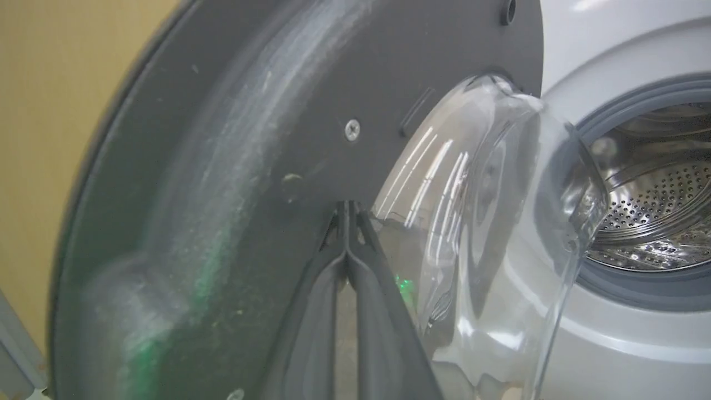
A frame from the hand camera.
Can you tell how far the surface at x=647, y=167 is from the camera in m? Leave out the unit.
0.594
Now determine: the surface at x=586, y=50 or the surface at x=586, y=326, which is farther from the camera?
surface at x=586, y=326
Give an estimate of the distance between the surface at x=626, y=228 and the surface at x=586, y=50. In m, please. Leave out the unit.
0.573
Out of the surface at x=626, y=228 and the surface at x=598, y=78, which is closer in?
surface at x=598, y=78
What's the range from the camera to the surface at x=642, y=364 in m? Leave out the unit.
0.410
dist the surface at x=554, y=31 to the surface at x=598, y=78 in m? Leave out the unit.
0.086
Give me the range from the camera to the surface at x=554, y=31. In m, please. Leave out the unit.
0.341
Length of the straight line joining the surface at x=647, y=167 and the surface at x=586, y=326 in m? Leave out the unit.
0.431
